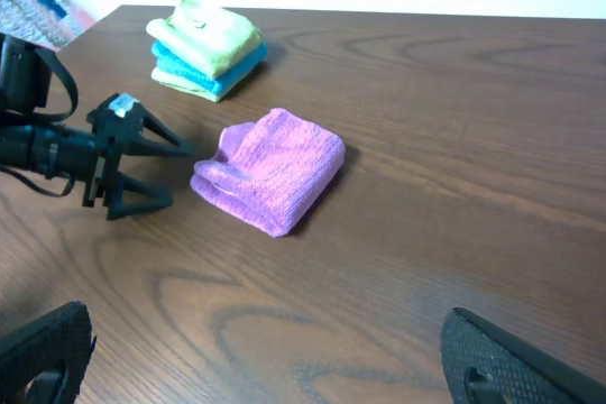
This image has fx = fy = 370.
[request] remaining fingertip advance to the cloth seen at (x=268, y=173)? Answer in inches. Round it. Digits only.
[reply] 12
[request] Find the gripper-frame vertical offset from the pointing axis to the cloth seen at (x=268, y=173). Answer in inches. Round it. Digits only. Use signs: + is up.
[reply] -3
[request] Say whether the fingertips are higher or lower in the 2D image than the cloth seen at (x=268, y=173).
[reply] lower
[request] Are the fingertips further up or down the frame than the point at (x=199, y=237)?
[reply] down
